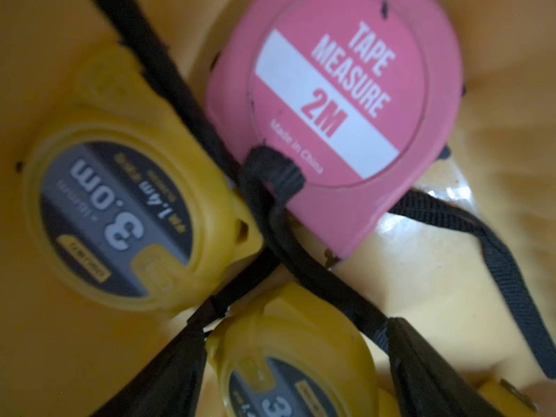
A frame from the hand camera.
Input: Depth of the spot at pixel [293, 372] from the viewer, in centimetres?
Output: 6.9
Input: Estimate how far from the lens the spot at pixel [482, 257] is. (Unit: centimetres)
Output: 8.6
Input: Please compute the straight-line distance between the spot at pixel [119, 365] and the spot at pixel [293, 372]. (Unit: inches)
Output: 2.7
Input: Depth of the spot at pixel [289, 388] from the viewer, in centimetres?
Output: 7.0
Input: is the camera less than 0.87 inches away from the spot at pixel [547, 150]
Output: No.
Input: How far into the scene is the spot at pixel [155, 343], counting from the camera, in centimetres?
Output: 10.3
